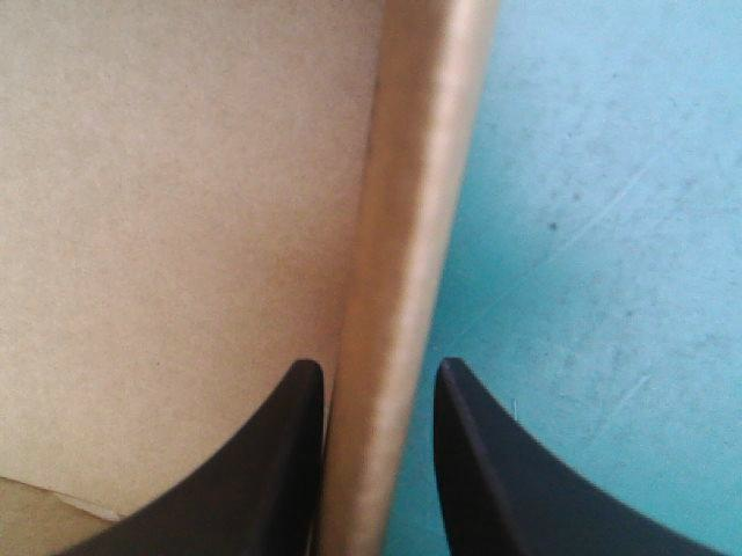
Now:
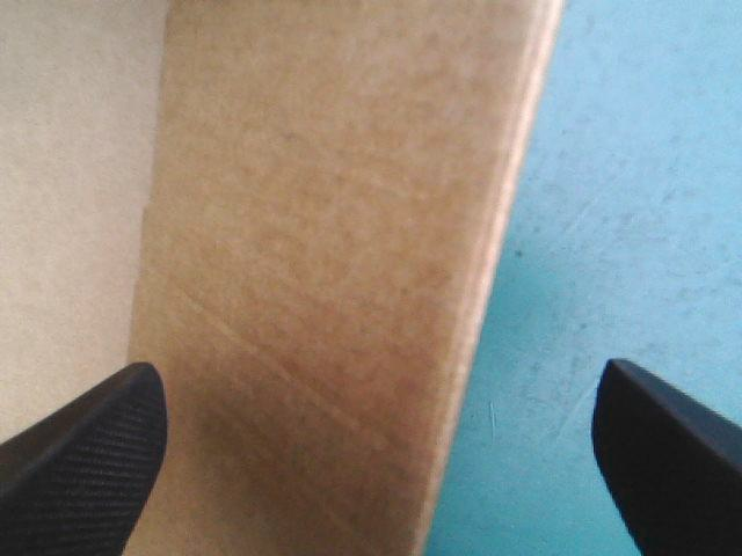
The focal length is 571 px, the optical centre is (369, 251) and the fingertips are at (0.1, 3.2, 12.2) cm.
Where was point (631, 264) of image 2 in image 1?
[692, 240]
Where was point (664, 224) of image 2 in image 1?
[737, 191]
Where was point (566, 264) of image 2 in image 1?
[611, 239]
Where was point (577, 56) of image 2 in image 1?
out of view
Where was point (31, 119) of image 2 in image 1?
out of view
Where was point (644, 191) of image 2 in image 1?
[712, 151]
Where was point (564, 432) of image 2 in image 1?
[601, 437]
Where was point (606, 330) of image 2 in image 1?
[658, 319]
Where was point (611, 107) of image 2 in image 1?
[675, 43]
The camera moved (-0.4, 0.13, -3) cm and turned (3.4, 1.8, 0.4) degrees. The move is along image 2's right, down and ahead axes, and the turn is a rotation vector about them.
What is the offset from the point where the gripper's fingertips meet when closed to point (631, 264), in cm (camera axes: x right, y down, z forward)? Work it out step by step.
Match in image 1: (692, 240)
Lens distortion: small
Corrected for the turn = (692, 240) rotated by (-3.4, -1.8, -0.4) degrees = (669, 272)
Disparity in x = 669 − 631 = 38 px
Pixels from centre = 669 − 369 = 300 px
Depth = (focal length × move right − pixels from centre × move ahead) / disparity = (571 × (-0.4) − 300 × (-3)) / 38 = (-228.4 − (-900)) / 38 = 671.6 / 38 = 17.7 cm
Right of the camera = (x − centre x) × depth / focal length = (631 − 369) × 17.7 / 571 = 8.1 cm
Down from the camera = (y − centre y) × depth / focal length = (264 − 251) × 17.7 / 571 = 0.4 cm
Offset = (right, down, depth) − fingertips = (8.1, 0.4, 17.7) − (0.1, 3.2, 12.2) = (8.0, -2.8, 5.5) cm
Between the fingers? no
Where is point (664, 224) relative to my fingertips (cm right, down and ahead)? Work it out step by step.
Match in image 1: (737, 191)
Lens distortion: small
Corrected for the turn = (737, 191) rotated by (-3.4, -1.8, -0.4) degrees = (710, 223)
Disparity in x = 710 − 664 = 46 px
Pixels from centre = 710 − 369 = 341 px
Depth = (focal length × move right − pixels from centre × move ahead) / disparity = (571 × (-0.4) − 341 × (-3)) / 46 = (-228.4 − (-1023)) / 46 = 794.6 / 46 = 17.3 cm
Right of the camera = (x − centre x) × depth / focal length = (664 − 369) × 17.3 / 571 = 8.9 cm
Down from the camera = (y − centre y) × depth / focal length = (224 − 251) × 17.3 / 571 = -0.8 cm
Offset = (right, down, depth) − fingertips = (8.9, -0.8, 17.3) − (0.1, 3.2, 12.2) = (8.8, -4.0, 5.1) cm
Between the fingers? no
